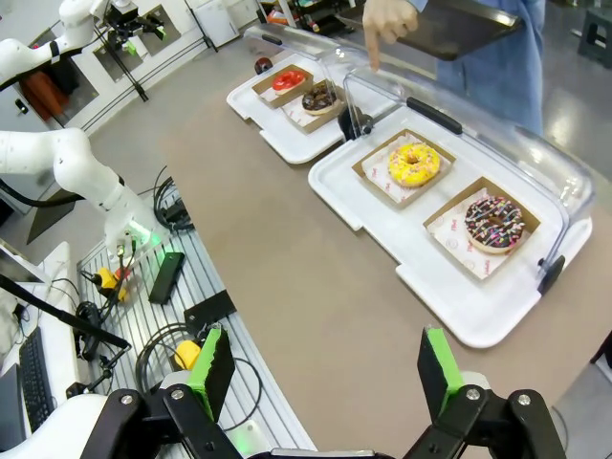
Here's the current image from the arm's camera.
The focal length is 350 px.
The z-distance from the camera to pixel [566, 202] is 312mm.
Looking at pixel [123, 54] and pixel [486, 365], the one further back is pixel [123, 54].
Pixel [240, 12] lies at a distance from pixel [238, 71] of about 1304mm.
